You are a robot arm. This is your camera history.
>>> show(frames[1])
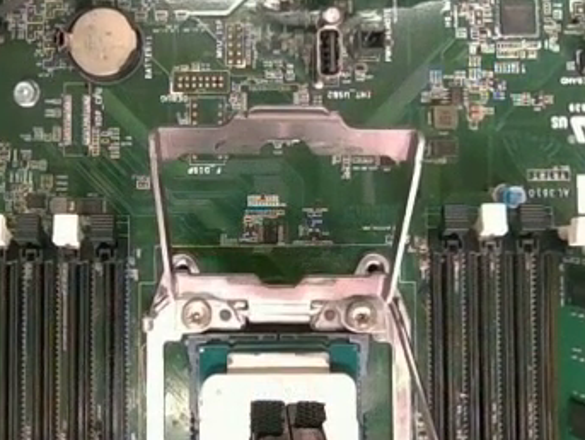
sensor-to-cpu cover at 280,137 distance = 19.4 centimeters
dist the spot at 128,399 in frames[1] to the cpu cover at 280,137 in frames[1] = 8.7 centimeters
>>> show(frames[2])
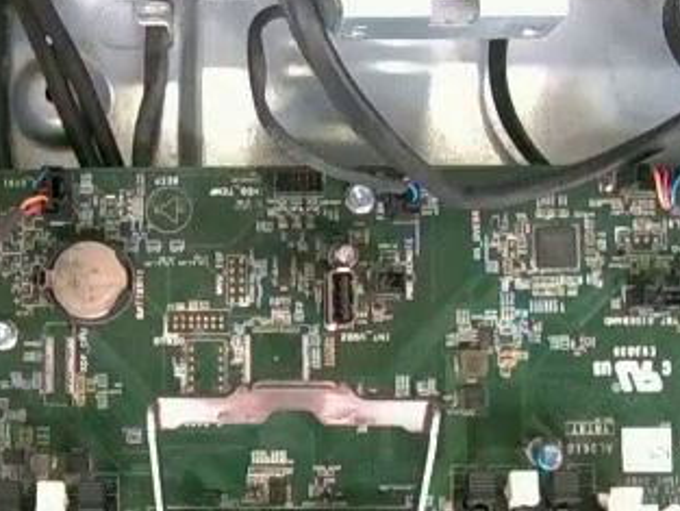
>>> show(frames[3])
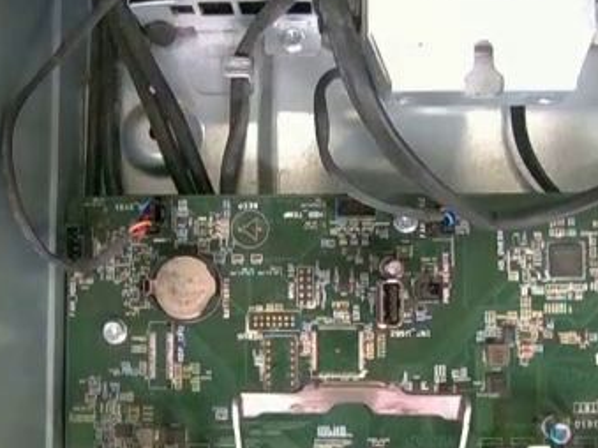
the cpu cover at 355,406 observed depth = 22.2 centimeters
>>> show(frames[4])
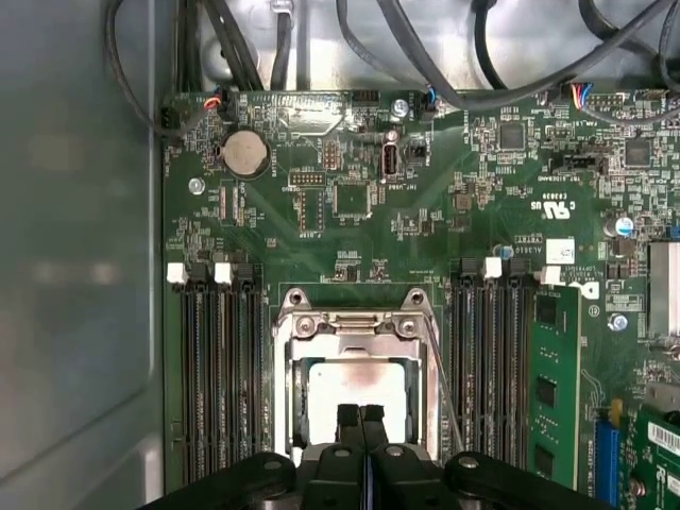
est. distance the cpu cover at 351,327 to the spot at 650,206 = 14.9 centimeters
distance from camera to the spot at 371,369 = 18.7 centimeters
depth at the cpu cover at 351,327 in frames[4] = 18.9 centimeters
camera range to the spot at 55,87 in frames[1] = 19.5 centimeters
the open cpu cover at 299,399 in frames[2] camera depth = 21.2 centimeters
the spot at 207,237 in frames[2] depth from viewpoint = 22.7 centimeters
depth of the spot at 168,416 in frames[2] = 21.2 centimeters
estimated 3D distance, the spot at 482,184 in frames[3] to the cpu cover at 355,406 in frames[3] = 8.7 centimeters
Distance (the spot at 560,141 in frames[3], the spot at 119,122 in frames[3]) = 15.4 centimeters
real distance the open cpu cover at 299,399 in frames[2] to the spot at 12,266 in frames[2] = 8.4 centimeters
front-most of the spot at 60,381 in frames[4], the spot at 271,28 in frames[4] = the spot at 60,381 in frames[4]
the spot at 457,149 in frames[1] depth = 20.0 centimeters
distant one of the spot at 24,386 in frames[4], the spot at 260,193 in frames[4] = the spot at 260,193 in frames[4]
